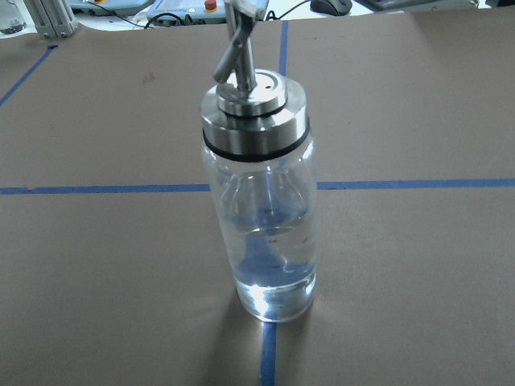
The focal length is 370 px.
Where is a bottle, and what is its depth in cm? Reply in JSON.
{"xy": [258, 149], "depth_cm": 16.6}
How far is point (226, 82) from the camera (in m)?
0.173
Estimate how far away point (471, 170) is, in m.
0.360
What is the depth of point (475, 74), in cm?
47.8
